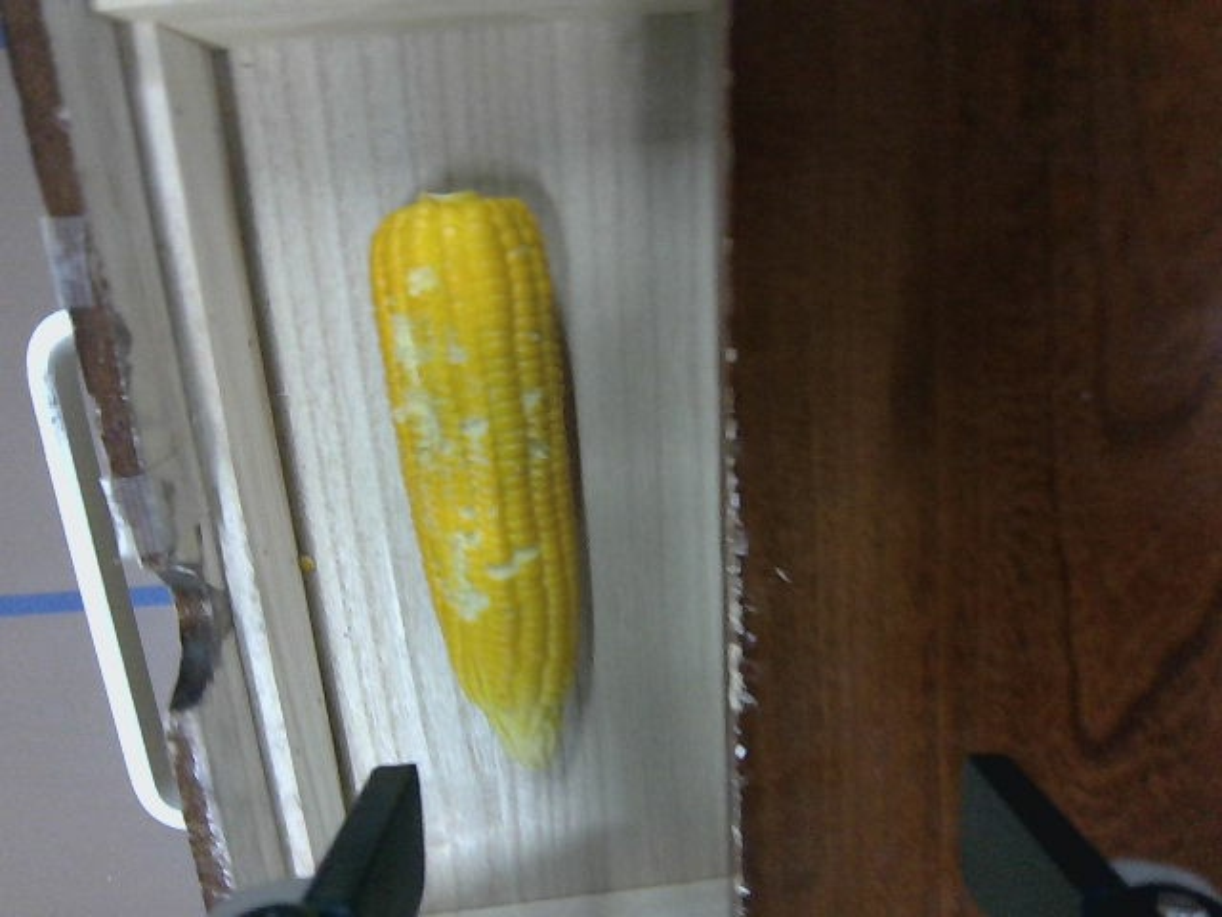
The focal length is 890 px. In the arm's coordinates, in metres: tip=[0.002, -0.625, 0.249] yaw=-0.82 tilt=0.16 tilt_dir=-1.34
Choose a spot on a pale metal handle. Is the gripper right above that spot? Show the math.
Pale metal handle: pixel (52, 363)
Going straight down, the gripper lands at: (596, 553)
Error right in the image: about -0.150 m
Error up in the image: about 0.071 m
Image right, in the arm's axes = (cos(yaw), sin(yaw)) = (cos(-0.82), sin(-0.82)) = (0.682, -0.731)
Image up, in the arm's axes = (-sin(yaw), cos(yaw)) = (0.731, 0.682)
Move = error right * image right + error up * image up = -0.150 * (0.682, -0.731) + 0.071 * (0.731, 0.682) = (-0.050, 0.158) m
Target = tip + move = (0.002, -0.625) + (-0.050, 0.158) = (-0.048, -0.467) m
Length of the move = sqrt((-0.050)^2 + 0.158^2) = 0.166 m
Lined up (within 0.02 m)? 0.166 >= 0.02, so no
